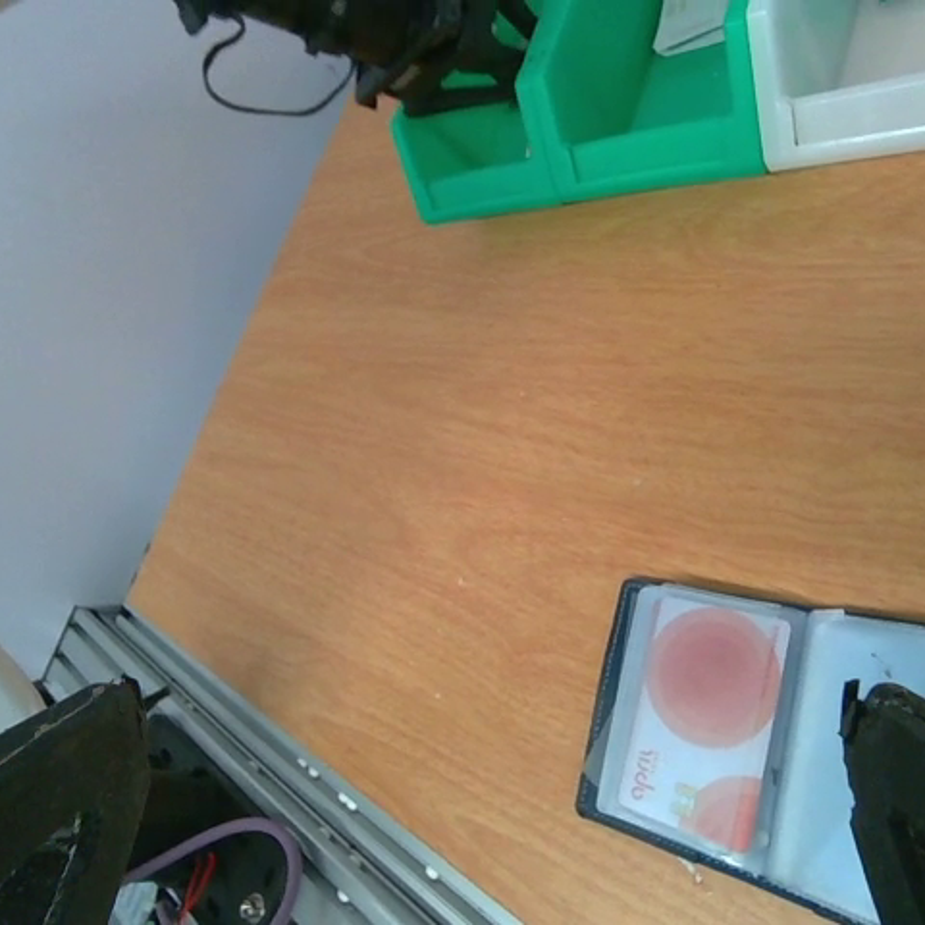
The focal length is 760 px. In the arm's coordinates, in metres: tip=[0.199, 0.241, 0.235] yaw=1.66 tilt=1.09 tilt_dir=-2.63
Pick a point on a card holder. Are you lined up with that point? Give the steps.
Card holder: pixel (700, 779)
Spot straight below the gripper: (914, 811)
Error right in the image ≈ -0.069 m
Error up in the image ≈ 0.013 m
Image right, in the arm's axes = (cos(yaw), sin(yaw)) = (cos(1.66), sin(1.66)) = (-0.089, 0.996)
Image up, in the arm's axes = (-sin(yaw), cos(yaw)) = (-0.996, -0.089)
Move = error right × image right + error up × image up = -0.069 × (-0.089, 0.996) + 0.013 × (-0.996, -0.089) = (-0.007, -0.070) m
New position = tip + move = (0.199, 0.241) + (-0.007, -0.070) = (0.192, 0.171) m
Distance to move = √((-0.007)² + (-0.070)²) = 0.070 m
Lined up (within 0.02 m)? 0.070 ≥ 0.02, so no
